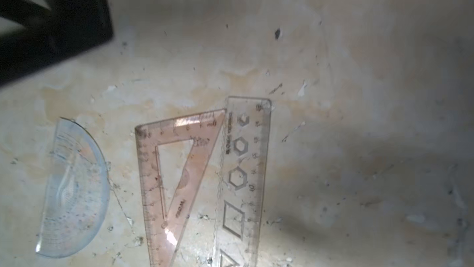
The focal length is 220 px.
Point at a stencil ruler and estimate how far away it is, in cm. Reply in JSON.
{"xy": [247, 127], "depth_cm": 15.3}
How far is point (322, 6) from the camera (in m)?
0.144
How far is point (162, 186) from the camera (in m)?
0.165
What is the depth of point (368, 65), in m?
0.139
